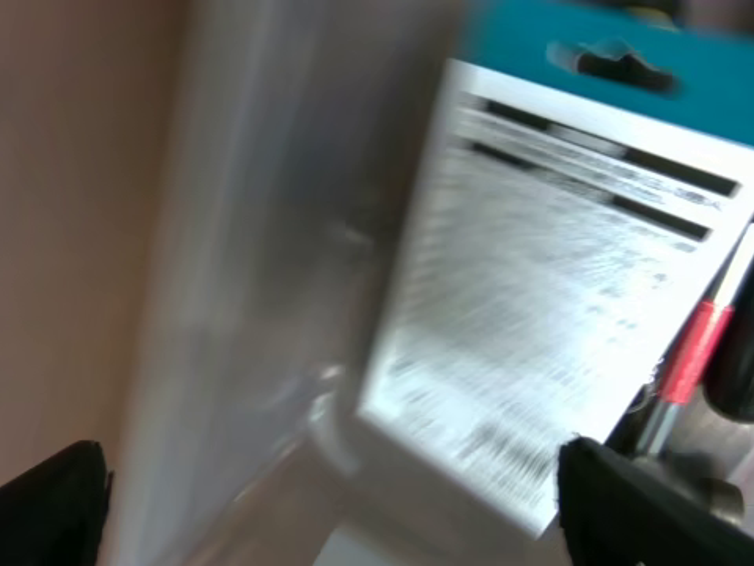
Compared with the jaws, is the box at (574, 299) on the left or the right?
1: left
2: right
-> 2
How far back from the lens is the box at (574, 299)?
1: 0.13m
2: 0.21m
3: 0.34m
4: 0.55m
-> 1
